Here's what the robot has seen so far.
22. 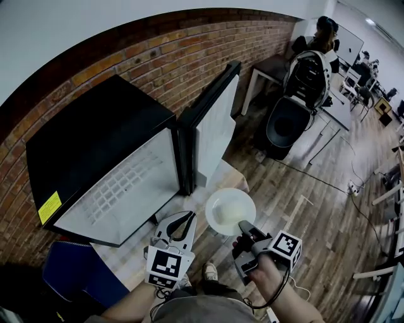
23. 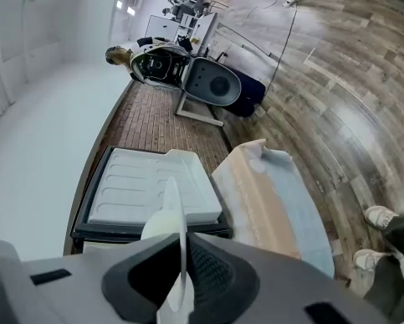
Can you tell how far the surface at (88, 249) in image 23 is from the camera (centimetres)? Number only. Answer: 20.7
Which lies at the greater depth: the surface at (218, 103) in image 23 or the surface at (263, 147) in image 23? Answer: surface at (218, 103) in image 23
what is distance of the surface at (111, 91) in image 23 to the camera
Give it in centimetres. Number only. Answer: 114.0
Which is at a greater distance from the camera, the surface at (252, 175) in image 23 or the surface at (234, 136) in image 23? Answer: surface at (234, 136) in image 23
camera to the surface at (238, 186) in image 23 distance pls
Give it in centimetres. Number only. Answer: 44.2
